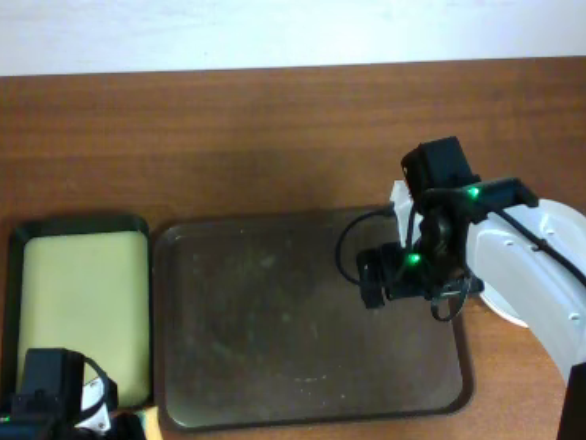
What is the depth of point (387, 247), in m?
0.802
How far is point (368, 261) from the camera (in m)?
0.816
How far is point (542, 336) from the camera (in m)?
0.548
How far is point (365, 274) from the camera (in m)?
0.811
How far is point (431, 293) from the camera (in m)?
0.796
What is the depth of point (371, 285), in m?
0.809
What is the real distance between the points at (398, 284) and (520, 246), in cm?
22.8
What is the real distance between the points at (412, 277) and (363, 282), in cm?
5.6
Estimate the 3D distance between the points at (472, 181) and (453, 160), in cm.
2.7
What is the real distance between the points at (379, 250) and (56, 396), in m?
0.375
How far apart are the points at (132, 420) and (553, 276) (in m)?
0.458
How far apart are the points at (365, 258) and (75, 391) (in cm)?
34.4
